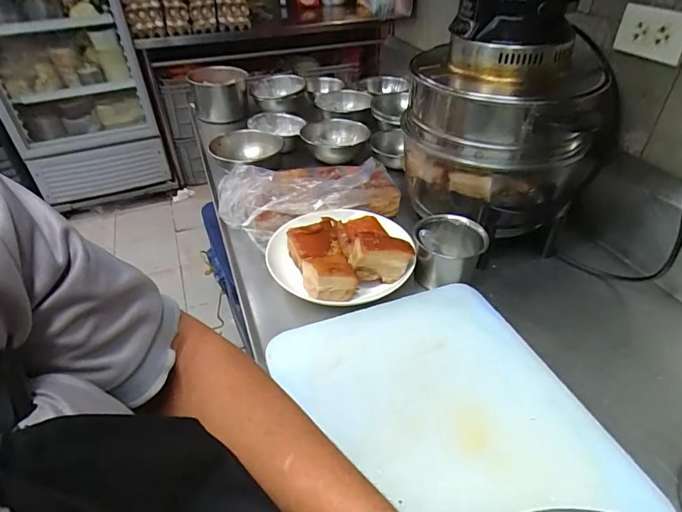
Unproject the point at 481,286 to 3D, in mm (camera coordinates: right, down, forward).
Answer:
(235, 52, 729)

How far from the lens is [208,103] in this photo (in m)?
1.168

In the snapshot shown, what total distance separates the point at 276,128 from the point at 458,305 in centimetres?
69.7

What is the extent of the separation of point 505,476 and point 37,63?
206.7 cm

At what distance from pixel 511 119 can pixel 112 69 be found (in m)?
1.722

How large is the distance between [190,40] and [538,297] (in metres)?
1.698

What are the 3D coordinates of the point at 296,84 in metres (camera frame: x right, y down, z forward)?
(-0.126, -0.491, 1.247)

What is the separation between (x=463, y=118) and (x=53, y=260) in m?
0.643

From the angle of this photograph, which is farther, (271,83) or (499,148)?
(271,83)

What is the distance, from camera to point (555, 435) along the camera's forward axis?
1.661ft

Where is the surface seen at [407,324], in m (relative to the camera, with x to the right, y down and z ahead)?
(0.096, 0.098, 0.625)

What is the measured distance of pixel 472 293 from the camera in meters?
0.676

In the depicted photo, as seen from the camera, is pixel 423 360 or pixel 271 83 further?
pixel 271 83

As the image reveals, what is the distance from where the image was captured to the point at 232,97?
47.75 inches

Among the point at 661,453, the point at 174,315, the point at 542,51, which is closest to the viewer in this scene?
the point at 174,315

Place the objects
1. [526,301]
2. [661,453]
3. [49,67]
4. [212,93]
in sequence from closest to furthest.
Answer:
[661,453] → [526,301] → [212,93] → [49,67]

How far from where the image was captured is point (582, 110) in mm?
622

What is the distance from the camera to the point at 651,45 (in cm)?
66.9

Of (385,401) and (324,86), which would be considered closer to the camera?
(385,401)

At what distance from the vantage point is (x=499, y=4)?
63.2 centimetres

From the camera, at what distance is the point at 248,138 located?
1.008 m

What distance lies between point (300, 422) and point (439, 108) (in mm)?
599

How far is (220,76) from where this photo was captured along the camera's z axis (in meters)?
1.211
